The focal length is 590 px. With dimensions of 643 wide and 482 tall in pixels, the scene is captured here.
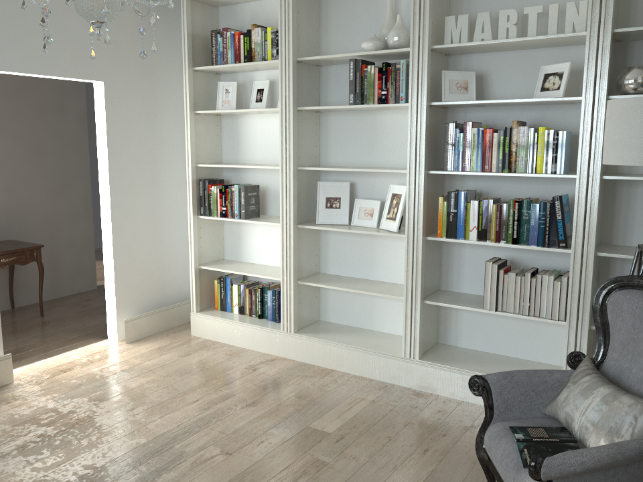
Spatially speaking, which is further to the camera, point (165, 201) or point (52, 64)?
point (165, 201)

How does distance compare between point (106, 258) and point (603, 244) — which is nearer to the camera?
point (603, 244)

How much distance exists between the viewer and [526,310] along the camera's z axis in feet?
11.2

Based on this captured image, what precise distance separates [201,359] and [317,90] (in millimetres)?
2126

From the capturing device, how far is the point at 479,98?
12.2 ft

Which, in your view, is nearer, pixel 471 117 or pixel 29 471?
pixel 29 471

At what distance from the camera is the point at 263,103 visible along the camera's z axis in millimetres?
4478

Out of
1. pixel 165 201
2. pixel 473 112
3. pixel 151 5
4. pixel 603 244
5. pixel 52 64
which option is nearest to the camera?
pixel 151 5

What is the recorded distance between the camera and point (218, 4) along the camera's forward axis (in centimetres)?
465

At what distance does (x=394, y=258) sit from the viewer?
4.19 meters

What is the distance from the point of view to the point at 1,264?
4958 millimetres

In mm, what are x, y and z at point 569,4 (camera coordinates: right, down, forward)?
(1329, -1268, 3177)

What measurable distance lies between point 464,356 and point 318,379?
0.97 meters

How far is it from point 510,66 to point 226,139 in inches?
91.8

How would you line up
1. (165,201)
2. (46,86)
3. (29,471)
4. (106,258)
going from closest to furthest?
1. (29,471)
2. (106,258)
3. (165,201)
4. (46,86)

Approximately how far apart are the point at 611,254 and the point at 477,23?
1.51 m

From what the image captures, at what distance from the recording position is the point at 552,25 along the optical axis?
3237 millimetres

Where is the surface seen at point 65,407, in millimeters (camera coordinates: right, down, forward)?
(-1520, 990, 3535)

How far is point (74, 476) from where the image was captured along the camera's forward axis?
2.80 metres

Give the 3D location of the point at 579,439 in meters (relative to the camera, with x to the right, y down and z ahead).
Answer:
(0.97, 0.75, 2.24)

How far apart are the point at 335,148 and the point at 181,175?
153 cm

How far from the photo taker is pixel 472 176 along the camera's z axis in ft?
12.5

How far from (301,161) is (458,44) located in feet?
4.44
